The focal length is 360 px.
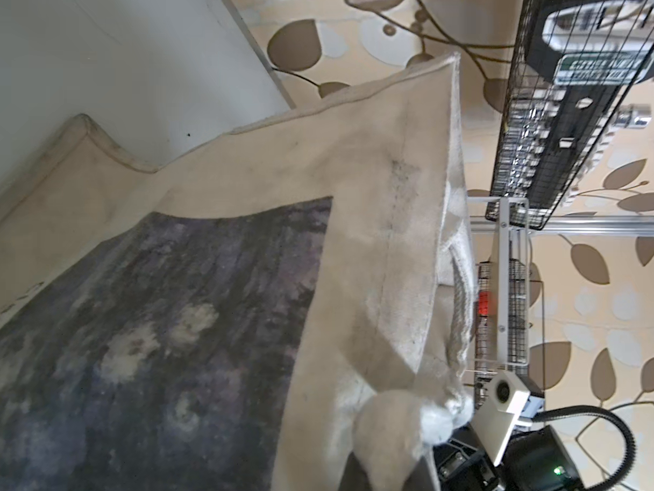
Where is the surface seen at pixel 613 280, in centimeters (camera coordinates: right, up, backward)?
(69.4, -7.7, -75.9)

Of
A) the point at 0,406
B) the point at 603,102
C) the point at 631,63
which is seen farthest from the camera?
the point at 603,102

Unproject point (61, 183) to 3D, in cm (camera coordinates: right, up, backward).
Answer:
(-18.5, 3.9, -29.8)

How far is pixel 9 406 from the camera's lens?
7.64 inches

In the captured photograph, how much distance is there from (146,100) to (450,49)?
0.37 metres

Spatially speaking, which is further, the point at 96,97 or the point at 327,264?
the point at 96,97

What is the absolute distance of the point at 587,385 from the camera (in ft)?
2.33

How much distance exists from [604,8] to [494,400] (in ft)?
1.08

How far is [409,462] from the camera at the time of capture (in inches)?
2.93

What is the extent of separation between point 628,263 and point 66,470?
3.378ft

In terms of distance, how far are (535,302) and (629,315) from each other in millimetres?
211

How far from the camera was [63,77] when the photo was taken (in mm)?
306

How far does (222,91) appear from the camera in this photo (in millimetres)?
460

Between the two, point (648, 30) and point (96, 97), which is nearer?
point (648, 30)

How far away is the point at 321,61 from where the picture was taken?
1.832ft

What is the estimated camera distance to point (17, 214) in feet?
0.90

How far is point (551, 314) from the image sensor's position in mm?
784

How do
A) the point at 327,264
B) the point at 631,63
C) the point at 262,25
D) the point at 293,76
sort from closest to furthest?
the point at 327,264 → the point at 631,63 → the point at 262,25 → the point at 293,76

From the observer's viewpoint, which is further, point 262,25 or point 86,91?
point 262,25

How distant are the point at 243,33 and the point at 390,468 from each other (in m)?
0.56

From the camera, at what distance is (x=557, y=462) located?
1.115 feet

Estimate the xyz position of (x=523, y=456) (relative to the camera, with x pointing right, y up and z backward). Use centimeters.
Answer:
(22.0, -22.2, -35.8)

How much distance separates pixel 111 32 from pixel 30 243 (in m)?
0.17
